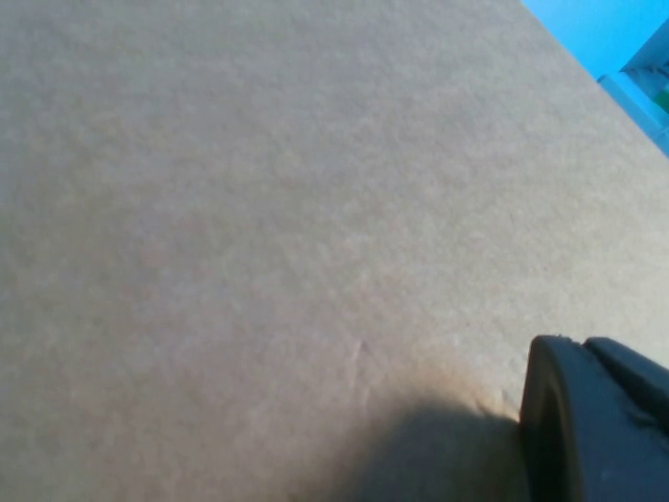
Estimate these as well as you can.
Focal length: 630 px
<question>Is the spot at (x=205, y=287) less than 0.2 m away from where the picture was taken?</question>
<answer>Yes.</answer>
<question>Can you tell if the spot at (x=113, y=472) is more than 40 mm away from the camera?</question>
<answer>Yes.</answer>
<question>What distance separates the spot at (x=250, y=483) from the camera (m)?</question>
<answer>0.096 m.</answer>
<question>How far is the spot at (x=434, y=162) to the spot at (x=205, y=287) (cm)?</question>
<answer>6.8 cm.</answer>
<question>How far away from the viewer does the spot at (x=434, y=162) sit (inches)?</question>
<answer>6.0 in.</answer>
